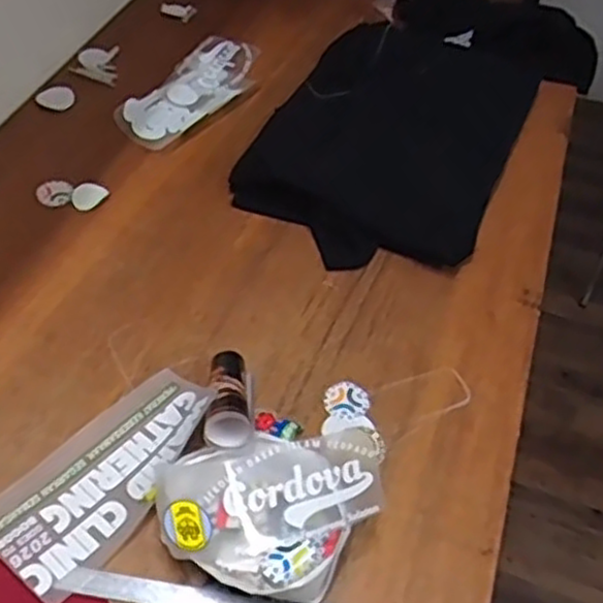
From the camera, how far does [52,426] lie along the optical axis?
86.5 centimetres

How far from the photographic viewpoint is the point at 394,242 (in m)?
1.112

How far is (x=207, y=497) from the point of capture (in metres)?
0.801

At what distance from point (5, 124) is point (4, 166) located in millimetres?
121

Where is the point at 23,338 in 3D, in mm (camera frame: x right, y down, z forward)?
(-352, 46, 955)

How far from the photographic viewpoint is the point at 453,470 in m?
0.872

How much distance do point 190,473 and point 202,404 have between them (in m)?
0.082

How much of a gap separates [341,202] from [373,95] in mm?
221

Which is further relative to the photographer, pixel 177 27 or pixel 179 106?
pixel 177 27

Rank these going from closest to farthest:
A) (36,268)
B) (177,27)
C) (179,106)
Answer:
(36,268)
(179,106)
(177,27)

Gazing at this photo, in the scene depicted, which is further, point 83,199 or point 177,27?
point 177,27

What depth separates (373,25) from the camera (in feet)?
4.819

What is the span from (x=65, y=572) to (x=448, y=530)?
16.08 inches

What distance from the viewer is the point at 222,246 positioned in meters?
1.093

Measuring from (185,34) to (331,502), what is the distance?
101.2cm

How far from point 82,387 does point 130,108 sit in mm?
553

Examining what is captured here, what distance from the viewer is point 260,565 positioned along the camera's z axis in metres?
0.767

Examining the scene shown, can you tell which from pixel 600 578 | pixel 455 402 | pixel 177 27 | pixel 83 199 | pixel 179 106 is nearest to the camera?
pixel 455 402

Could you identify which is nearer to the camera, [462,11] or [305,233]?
[305,233]

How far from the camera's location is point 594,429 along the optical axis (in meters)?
1.876

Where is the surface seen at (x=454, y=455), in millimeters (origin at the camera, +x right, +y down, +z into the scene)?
(181, 183, 884)

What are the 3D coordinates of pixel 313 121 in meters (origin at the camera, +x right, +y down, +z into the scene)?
(0.019, -0.290, 1.212)

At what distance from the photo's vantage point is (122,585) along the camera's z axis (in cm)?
76.0
